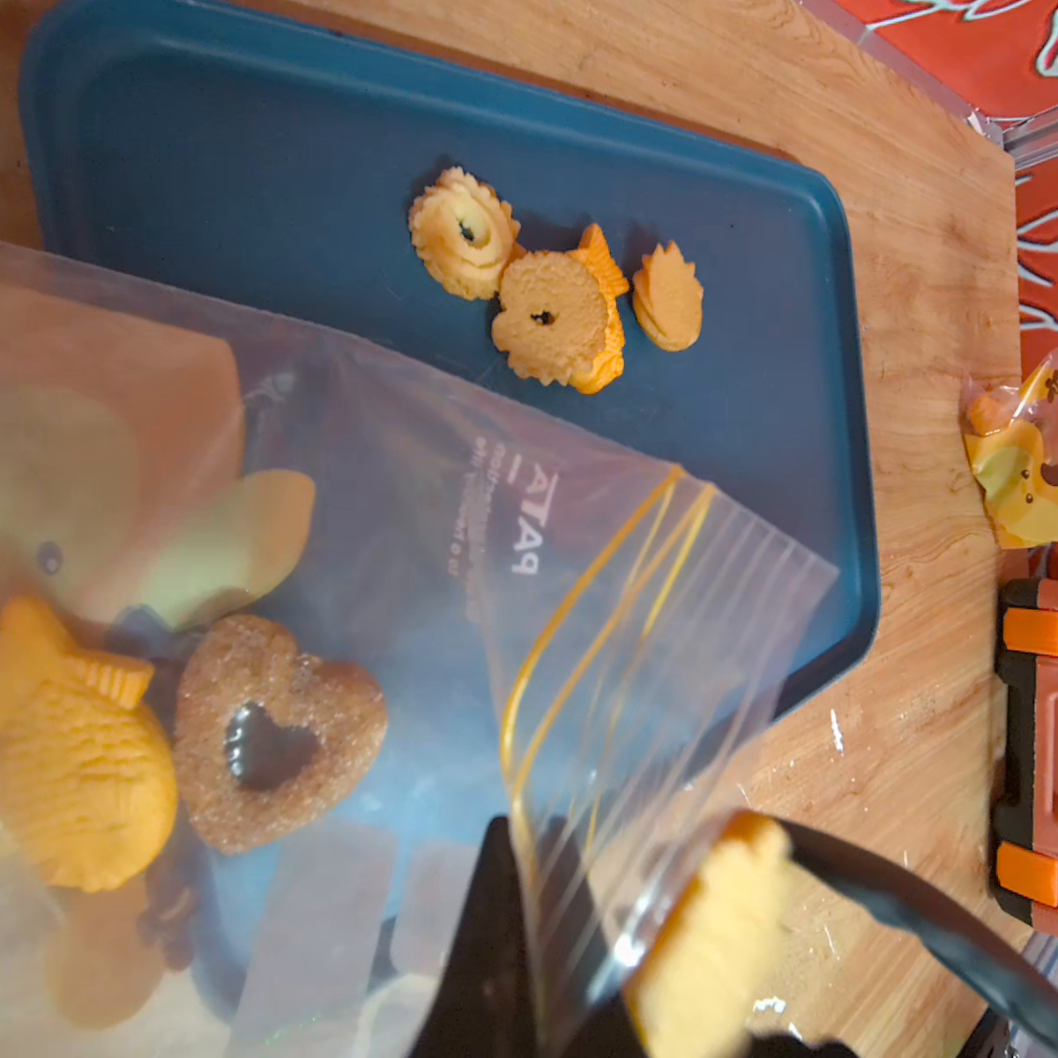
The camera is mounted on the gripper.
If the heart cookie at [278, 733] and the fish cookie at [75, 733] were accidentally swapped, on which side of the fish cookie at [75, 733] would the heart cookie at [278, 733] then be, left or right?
Left
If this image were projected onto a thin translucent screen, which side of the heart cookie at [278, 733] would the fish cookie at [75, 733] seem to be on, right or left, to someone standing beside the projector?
Left
